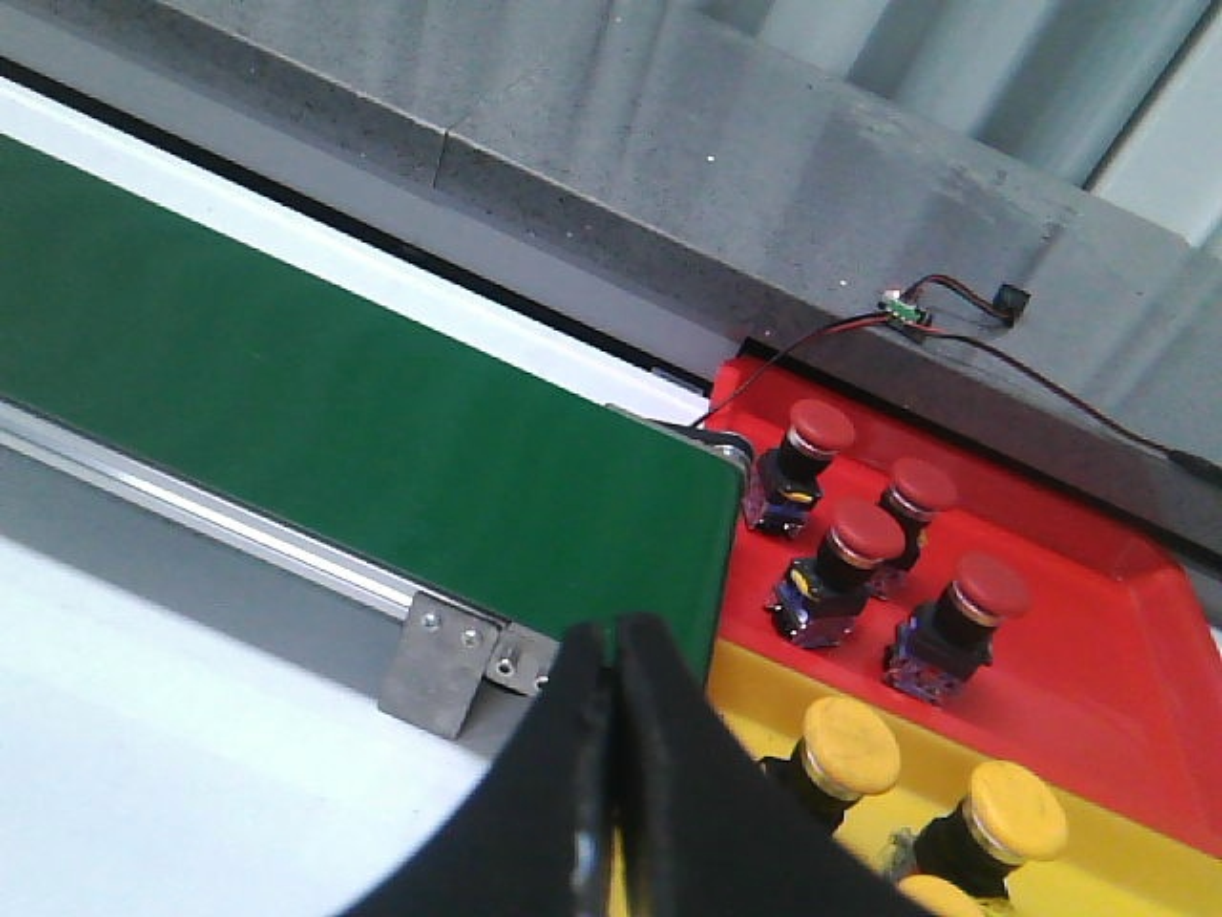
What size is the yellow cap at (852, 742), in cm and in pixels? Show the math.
Actual size ≈ 3.6 cm
Endpoints: (852, 700), (852, 797)
Size in pixels = 797 - 700 = 97 px
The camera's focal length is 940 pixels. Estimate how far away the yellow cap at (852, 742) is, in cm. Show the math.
Distance = focal length · actual size / size in pixels = 940 · 3.6 / 97 = 34.9 cm
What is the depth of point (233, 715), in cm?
35.1
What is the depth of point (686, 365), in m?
0.635
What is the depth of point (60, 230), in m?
0.411
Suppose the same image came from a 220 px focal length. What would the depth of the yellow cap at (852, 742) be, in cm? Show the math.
Distance = focal length · actual size / size in pixels = 220 · 3.6 / 97 = 8.2 cm
